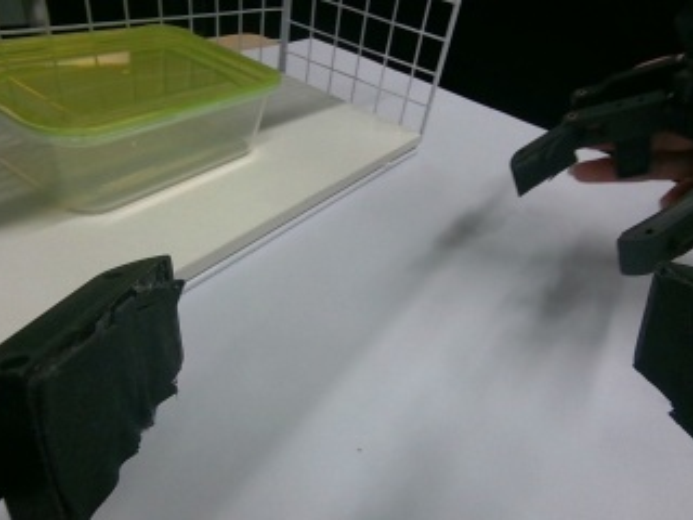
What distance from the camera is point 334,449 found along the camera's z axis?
0.580 ft

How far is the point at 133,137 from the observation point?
0.228 metres

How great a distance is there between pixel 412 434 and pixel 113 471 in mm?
138

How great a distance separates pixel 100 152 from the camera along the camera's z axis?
219 mm

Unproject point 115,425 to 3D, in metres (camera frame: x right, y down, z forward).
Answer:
(-0.034, 0.024, 0.069)

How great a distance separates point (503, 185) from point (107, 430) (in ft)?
1.179

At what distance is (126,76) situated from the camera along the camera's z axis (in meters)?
0.303

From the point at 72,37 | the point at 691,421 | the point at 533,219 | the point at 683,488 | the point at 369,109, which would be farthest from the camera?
the point at 369,109

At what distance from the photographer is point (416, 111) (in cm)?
45.7

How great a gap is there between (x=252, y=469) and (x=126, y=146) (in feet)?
0.525

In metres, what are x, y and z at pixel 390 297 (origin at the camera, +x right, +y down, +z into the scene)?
(0.024, 0.020, 0.249)

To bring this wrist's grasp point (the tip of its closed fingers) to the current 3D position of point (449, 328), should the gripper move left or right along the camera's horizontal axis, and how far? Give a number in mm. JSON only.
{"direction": "right", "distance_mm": 39}

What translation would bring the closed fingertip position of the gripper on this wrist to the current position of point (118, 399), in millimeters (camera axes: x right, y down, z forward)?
(-48, 14, -43)

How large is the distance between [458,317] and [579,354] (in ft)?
0.216

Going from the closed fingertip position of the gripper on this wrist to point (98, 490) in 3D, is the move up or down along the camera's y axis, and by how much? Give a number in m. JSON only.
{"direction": "down", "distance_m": 0.025}

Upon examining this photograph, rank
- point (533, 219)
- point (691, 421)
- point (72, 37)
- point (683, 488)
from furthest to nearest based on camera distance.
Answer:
point (533, 219) > point (72, 37) > point (683, 488) > point (691, 421)

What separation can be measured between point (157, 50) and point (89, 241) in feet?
0.516

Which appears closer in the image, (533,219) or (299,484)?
(299,484)

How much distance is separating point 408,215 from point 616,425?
0.171 metres

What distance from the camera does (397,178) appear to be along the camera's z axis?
0.352 meters

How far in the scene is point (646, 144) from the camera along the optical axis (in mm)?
251

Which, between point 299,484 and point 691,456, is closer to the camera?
point 299,484

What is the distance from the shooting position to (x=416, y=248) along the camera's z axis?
0.288 meters

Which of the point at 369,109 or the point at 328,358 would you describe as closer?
the point at 328,358

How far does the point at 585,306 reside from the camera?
0.274m

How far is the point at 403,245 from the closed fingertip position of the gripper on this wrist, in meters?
0.177

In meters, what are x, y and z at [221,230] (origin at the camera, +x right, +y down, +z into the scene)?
(-0.065, -0.015, 0.246)
